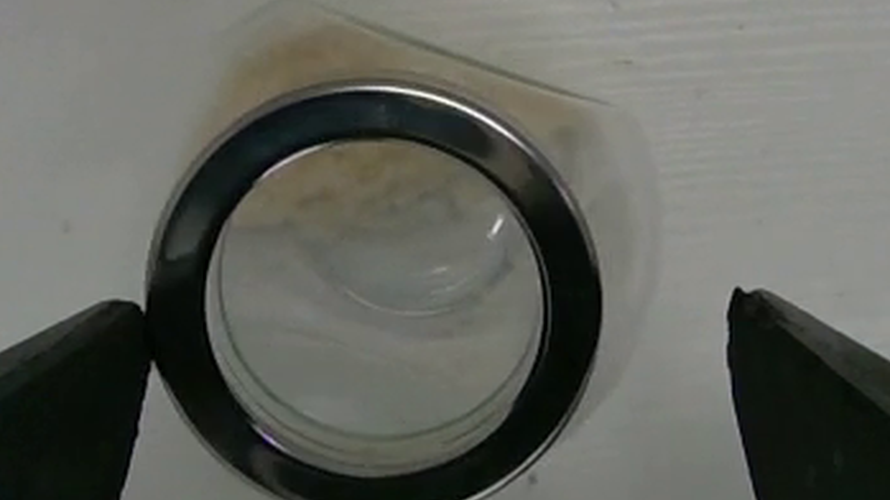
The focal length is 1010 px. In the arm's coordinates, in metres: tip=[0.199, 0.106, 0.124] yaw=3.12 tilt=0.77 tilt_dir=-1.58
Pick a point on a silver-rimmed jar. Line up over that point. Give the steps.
Silver-rimmed jar: pixel (401, 261)
Where the gripper would land: (458, 221)
Offset right in the image ≈ -0.014 m
Offset up in the image ≈ -0.010 m
Image right, in the arm's axes = (cos(yaw), sin(yaw)) = (cos(3.12), sin(3.12)) = (-1.000, 0.022)
Image up, in the arm's axes = (-sin(yaw), cos(yaw)) = (-0.022, -1.000)
Move = offset right × image right + offset up × image up = -0.014 × (-1.000, 0.022) + (-0.010) × (-0.022, -1.000) = (0.014, 0.010) m
New position = tip + move = (0.199, 0.106) + (0.014, 0.010) = (0.213, 0.116) m
Length of the move = √(0.014² + 0.010²) = 0.017 m
Lined up to begin with (within 0.02 m)? 0.017 < 0.02, so yes
